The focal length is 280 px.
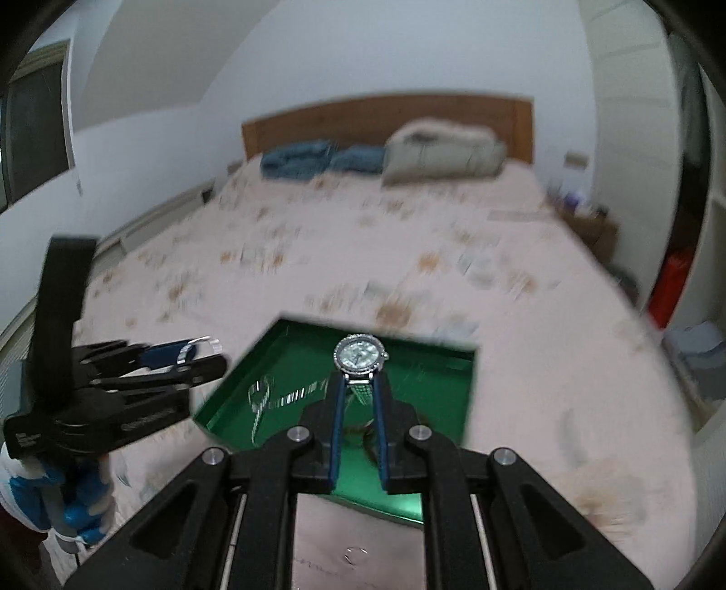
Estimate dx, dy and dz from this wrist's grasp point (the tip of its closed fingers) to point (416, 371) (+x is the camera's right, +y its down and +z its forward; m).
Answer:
(0.071, 0.047, 0.214)

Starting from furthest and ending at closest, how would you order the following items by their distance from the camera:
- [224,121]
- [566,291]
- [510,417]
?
[224,121]
[566,291]
[510,417]

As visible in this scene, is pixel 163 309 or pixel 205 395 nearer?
pixel 205 395

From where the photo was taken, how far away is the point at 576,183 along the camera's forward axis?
1.181 meters

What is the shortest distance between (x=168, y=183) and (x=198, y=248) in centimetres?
124.1

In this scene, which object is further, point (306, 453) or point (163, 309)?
point (163, 309)

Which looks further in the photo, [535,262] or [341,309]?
[535,262]

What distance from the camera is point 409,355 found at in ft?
1.185

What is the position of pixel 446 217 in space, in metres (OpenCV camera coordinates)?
(0.260, -0.264, 0.779)

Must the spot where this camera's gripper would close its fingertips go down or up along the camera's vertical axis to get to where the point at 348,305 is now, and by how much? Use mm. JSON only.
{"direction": "up", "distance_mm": 38}

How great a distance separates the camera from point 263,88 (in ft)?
4.457

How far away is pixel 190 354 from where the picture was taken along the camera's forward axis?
7.92 inches

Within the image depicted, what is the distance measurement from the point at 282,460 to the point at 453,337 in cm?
35.2

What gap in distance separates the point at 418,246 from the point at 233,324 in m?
0.434

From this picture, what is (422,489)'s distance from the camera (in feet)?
0.208

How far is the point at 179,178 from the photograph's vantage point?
1.591 meters

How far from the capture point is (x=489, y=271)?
0.517 metres

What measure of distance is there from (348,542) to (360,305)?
35.6cm

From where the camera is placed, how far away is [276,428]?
0.962 feet

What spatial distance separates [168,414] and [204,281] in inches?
23.29

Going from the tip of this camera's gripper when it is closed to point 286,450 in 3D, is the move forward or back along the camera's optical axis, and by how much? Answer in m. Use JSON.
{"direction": "back", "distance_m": 0.062}

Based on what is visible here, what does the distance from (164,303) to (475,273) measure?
2.339ft

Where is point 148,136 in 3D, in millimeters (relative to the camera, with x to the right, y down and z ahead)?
(-1430, -1146, 1206)

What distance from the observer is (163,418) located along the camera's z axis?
11.5 centimetres

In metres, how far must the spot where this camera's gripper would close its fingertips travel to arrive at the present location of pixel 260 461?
0.072

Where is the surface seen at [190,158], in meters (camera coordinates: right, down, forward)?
(-1.292, -1.127, 1.629)

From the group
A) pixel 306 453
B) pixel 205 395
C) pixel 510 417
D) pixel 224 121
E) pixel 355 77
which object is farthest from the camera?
pixel 224 121
